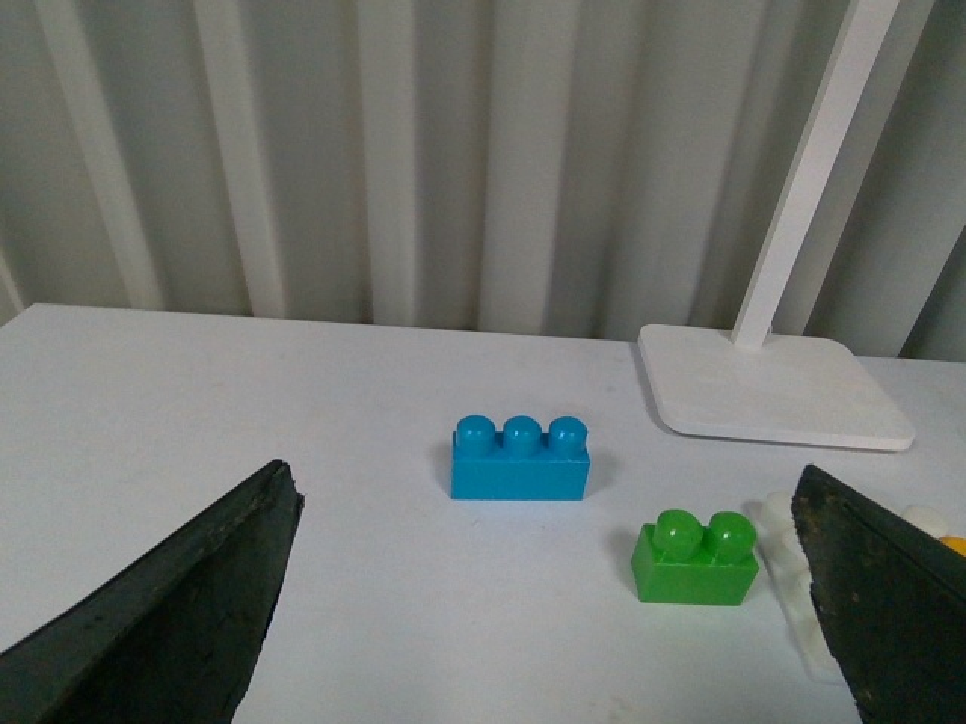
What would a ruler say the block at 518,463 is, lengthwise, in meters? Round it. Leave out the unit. 0.10
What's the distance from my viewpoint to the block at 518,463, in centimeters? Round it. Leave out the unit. 42
